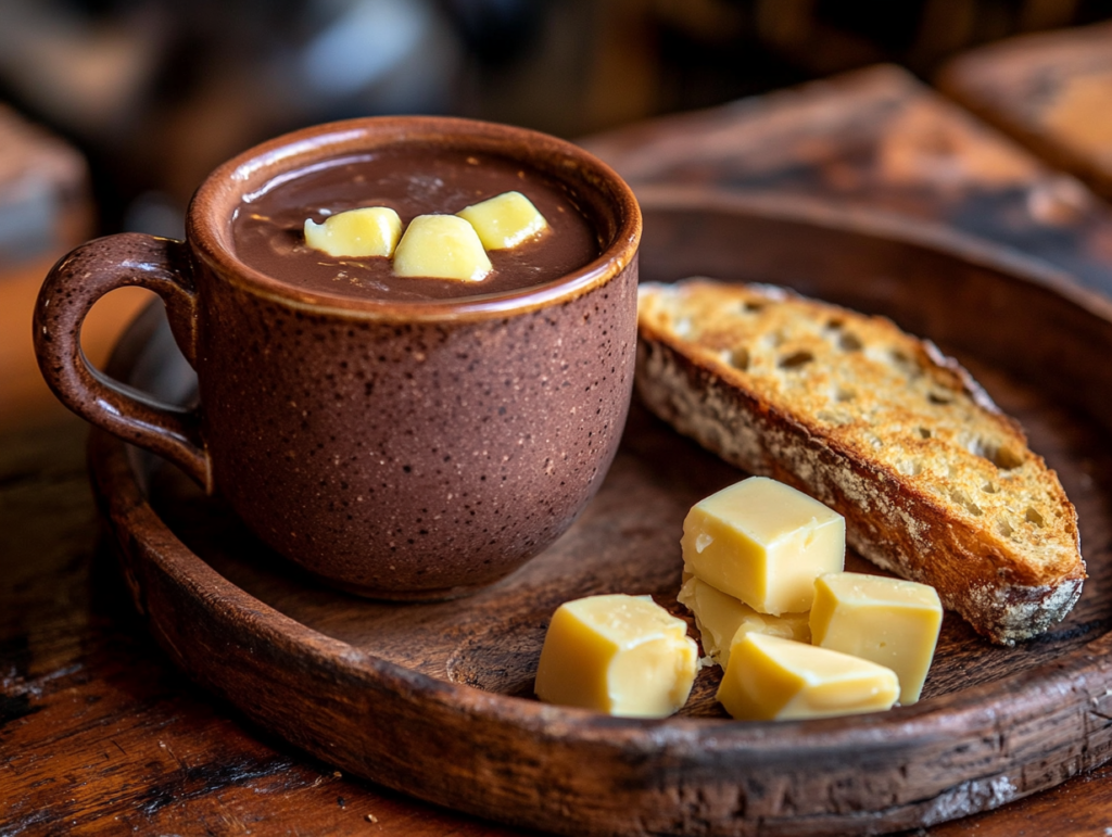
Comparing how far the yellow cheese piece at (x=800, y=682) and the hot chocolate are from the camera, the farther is the hot chocolate.
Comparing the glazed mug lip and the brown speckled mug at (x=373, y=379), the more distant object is the glazed mug lip.
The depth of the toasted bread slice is 0.370 meters.
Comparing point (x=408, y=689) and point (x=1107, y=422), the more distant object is point (x=1107, y=422).
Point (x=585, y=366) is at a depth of 0.318 meters.
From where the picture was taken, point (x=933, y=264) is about 0.445 meters away.
